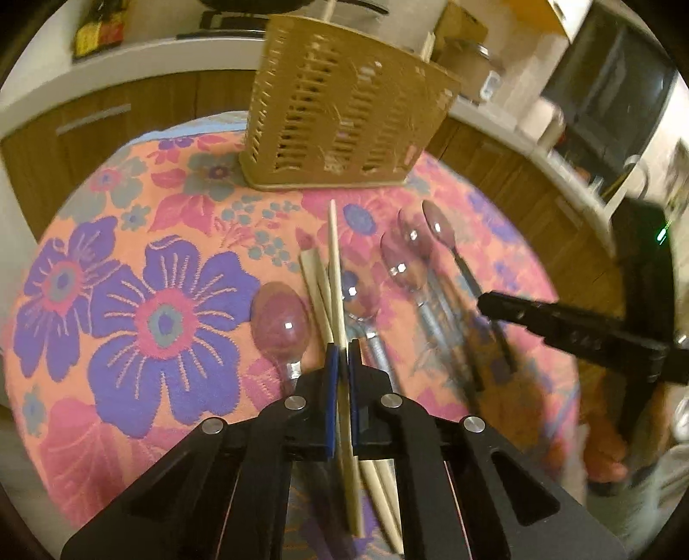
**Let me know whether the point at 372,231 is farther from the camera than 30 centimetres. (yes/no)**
no

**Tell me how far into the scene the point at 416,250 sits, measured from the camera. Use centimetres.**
Roughly 23 centimetres from the viewpoint.

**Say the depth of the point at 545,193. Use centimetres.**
74 centimetres, roughly.

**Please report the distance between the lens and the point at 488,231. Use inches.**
It's roughly 12 inches from the lens.

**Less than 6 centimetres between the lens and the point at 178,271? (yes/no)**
no

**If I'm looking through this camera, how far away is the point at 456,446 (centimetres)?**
It's 6 centimetres away.

